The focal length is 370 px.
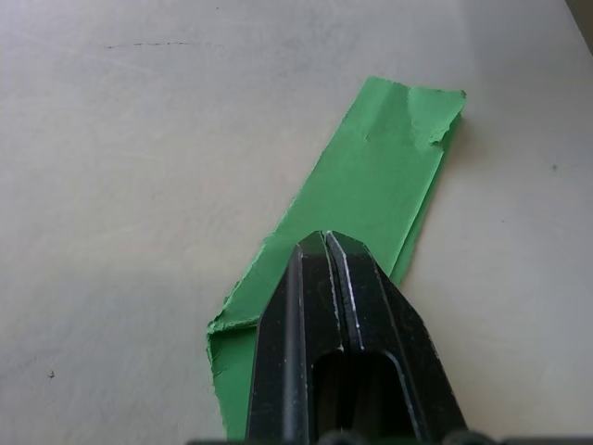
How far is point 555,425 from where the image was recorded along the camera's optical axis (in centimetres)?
8.3

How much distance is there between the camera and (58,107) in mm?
126

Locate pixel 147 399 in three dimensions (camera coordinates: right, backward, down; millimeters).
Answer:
(-34, -83, 41)

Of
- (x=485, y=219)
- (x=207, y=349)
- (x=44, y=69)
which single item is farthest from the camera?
(x=44, y=69)

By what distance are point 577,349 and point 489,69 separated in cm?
10.3

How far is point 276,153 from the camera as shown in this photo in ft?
0.39

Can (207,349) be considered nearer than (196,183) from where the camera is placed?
Yes

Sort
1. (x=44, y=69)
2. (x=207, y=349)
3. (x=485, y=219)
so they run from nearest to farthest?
(x=207, y=349) → (x=485, y=219) → (x=44, y=69)

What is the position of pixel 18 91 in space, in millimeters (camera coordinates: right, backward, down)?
(-100, -129, -47)

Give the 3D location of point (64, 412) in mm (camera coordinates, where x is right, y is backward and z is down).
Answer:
(-52, -81, 43)

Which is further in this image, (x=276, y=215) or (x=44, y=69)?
(x=44, y=69)

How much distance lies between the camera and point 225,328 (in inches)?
3.49

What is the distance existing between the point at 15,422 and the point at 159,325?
3.6cm

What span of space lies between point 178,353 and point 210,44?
0.378 ft

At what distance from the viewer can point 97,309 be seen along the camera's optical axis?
9.2 cm

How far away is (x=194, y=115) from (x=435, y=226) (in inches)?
3.41

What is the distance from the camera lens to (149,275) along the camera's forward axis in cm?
9.6

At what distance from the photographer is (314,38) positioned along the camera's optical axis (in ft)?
0.48

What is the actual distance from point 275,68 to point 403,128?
0.05m

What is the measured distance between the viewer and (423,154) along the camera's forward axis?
0.12 m

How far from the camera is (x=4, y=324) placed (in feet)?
0.30

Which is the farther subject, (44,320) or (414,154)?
(414,154)
